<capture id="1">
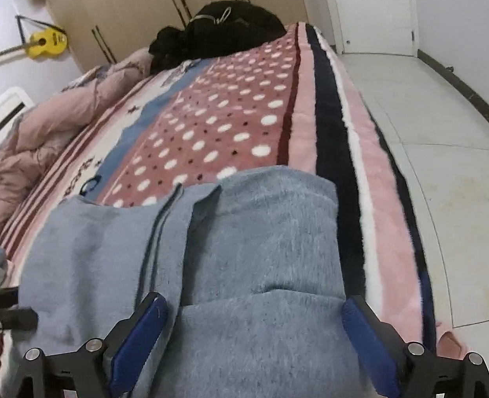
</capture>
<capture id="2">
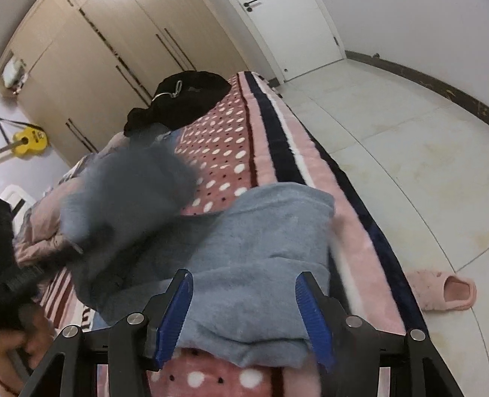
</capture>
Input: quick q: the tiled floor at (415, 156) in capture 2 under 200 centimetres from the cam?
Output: yes
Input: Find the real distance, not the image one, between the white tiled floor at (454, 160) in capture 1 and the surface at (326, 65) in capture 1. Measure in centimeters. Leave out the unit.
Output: 84.6
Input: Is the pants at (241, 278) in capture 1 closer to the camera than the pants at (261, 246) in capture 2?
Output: yes
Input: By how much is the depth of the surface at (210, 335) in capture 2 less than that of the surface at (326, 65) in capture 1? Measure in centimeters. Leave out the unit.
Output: 25.6
